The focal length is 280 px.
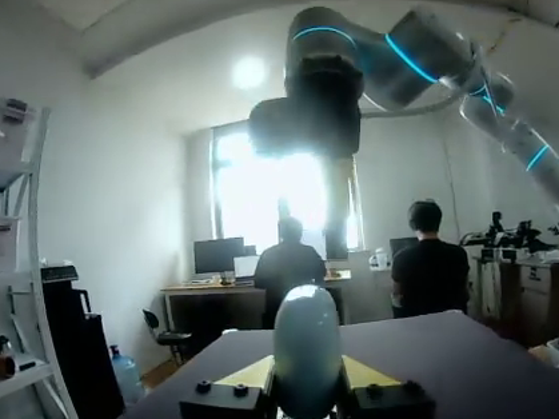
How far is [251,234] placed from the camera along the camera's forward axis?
3.007 meters

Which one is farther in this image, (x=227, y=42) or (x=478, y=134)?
(x=478, y=134)

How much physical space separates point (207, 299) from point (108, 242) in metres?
1.162

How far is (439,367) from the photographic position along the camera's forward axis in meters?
0.350

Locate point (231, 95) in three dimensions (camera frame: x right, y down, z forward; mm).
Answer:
(-483, -1131, 2587)

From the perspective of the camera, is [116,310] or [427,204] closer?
[427,204]

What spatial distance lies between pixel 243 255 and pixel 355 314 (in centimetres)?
120.5

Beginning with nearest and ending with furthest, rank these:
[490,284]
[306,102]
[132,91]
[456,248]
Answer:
[306,102] → [456,248] → [490,284] → [132,91]

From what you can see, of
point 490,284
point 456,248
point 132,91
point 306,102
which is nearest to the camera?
point 306,102

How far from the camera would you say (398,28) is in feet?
0.972

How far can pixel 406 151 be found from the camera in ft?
9.308

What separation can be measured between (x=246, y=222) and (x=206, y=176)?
28.87 inches

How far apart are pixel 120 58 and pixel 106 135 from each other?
67.5 centimetres

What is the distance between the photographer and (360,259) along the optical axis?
2.532m

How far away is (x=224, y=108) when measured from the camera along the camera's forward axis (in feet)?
9.208

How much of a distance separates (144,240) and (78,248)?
768 millimetres

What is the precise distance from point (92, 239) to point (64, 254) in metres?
0.298

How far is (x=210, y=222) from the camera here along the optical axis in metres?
3.108

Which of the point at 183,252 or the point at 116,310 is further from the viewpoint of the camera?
the point at 183,252

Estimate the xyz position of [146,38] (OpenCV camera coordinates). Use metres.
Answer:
(-0.929, -1.212, 1.514)

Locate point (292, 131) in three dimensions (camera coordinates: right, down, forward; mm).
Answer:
(12, -75, 262)

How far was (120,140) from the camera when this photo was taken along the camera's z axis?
7.147ft

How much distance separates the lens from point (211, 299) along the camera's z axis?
2639 mm
